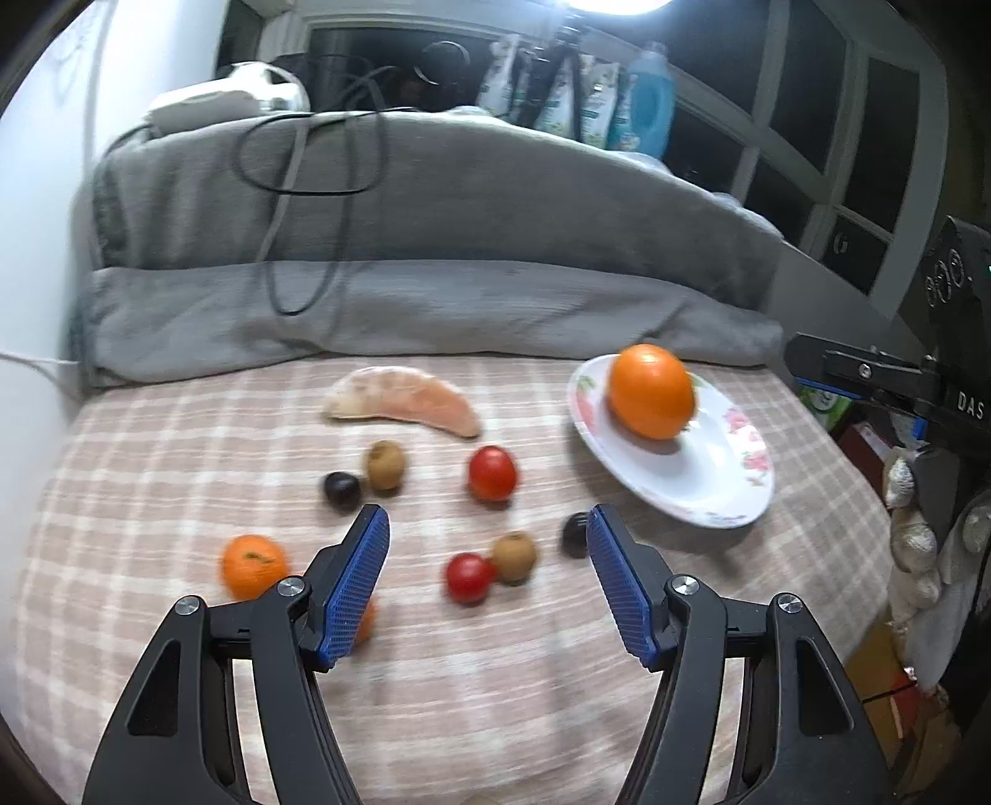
Check whether the red tomato seen at (490, 468) measures more than 0.04 m from side to side. Answer in JSON.
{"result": false}
What is the Euclidean distance between the big orange seen at (651, 395) and the brown fruit seen at (514, 552) in metres? Answer in JSON.
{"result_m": 0.146}
Which is closer: the dark berry seen at (342, 490), the big orange seen at (651, 395)? Answer in JSON.
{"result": "dark berry"}
Which is farther from the spot the photo was taken from, the brown fruit seen at (514, 552) or the red tomato seen at (490, 468)? Answer in JSON.
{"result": "red tomato"}
